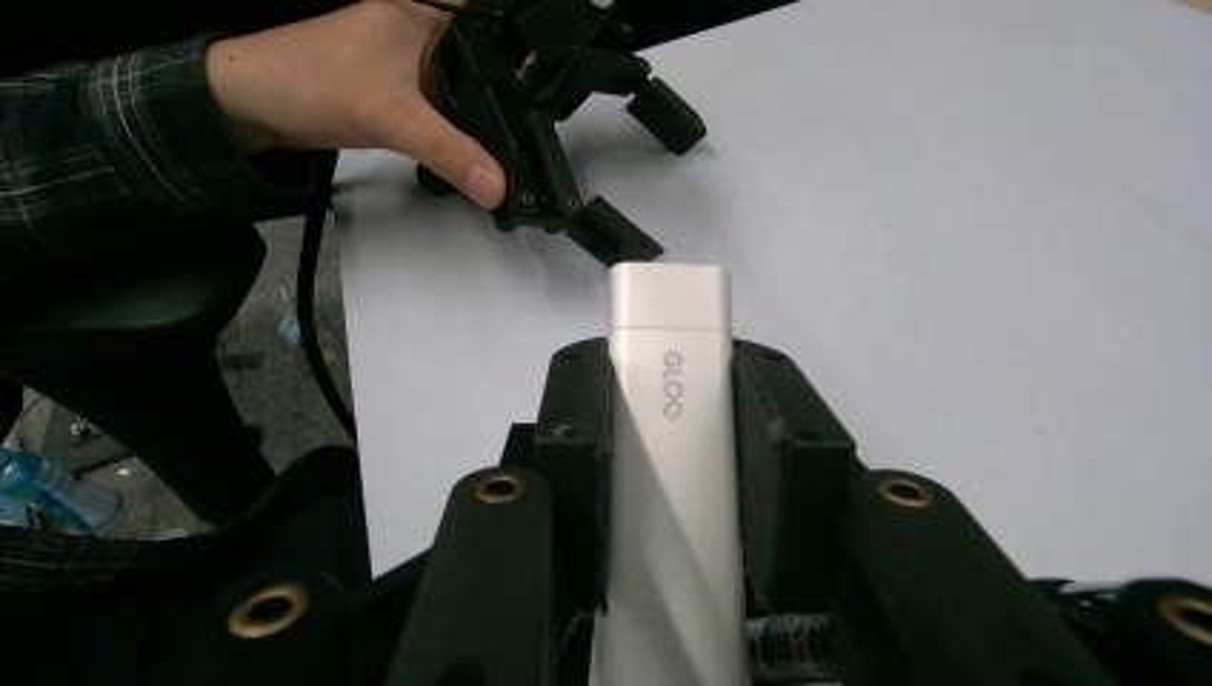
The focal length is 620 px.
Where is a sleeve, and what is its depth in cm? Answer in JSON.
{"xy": [124, 164], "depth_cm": 26.3}
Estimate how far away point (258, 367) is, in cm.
118.1
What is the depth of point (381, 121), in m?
0.25
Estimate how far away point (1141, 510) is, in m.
0.19
